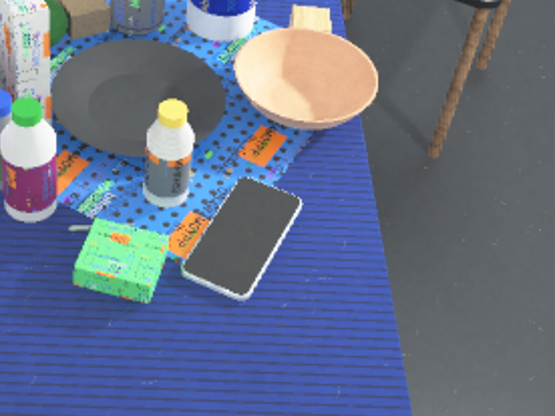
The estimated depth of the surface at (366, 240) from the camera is 4ft.
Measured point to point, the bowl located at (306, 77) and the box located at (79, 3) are 1ft apart.
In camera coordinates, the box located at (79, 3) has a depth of 4ft.
